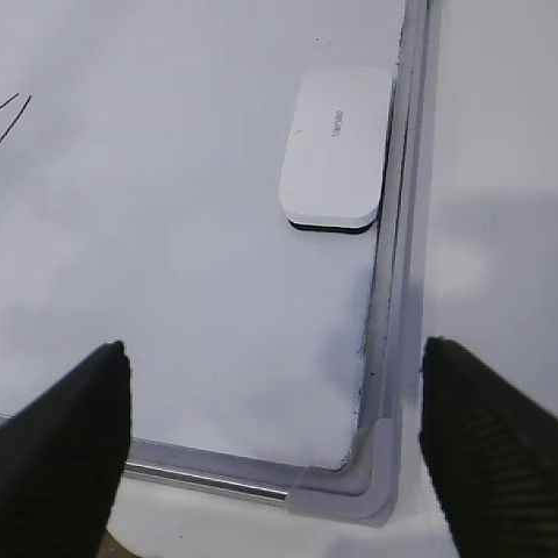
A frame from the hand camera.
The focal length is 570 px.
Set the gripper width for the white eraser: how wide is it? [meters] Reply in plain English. The real width of the white eraser is roughly 0.064 m.
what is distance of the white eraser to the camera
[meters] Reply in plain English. The distance from the camera to the white eraser is 0.368 m.
